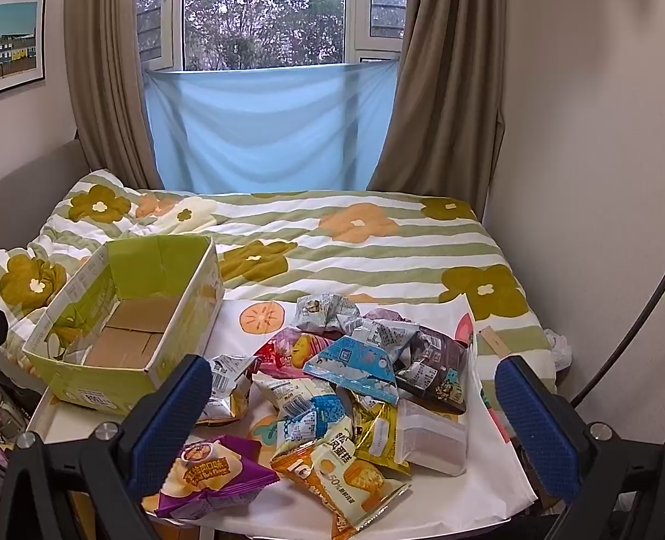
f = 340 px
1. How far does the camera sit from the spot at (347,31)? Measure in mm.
1308 millimetres
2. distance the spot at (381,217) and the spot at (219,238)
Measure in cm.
61.2 centimetres
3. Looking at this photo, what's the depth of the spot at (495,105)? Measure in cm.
120.4 centimetres
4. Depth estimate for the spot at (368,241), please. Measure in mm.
1143 millimetres
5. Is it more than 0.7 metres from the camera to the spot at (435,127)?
yes
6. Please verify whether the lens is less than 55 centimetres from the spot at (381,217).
no
